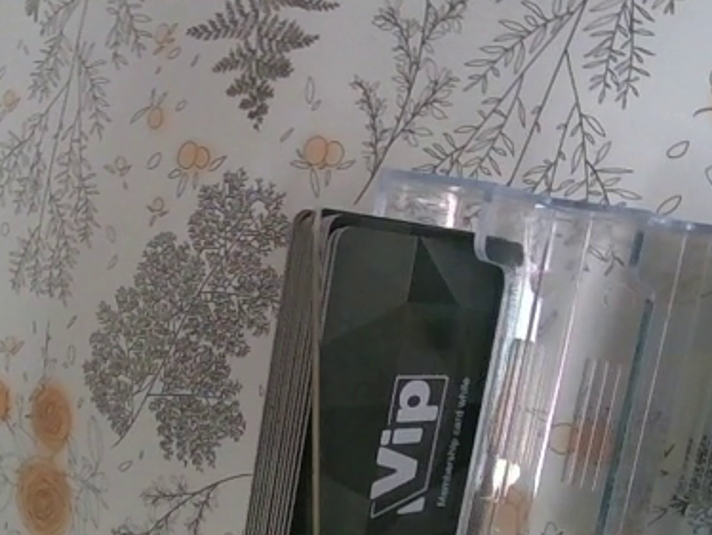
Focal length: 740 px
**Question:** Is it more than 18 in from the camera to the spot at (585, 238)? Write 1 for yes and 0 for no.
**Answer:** 0

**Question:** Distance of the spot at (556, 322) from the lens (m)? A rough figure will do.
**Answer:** 0.23

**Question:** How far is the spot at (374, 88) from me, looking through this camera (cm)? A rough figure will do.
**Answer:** 26

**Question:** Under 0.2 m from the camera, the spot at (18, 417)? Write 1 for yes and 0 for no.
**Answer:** 0

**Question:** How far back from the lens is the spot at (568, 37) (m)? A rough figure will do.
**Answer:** 0.23

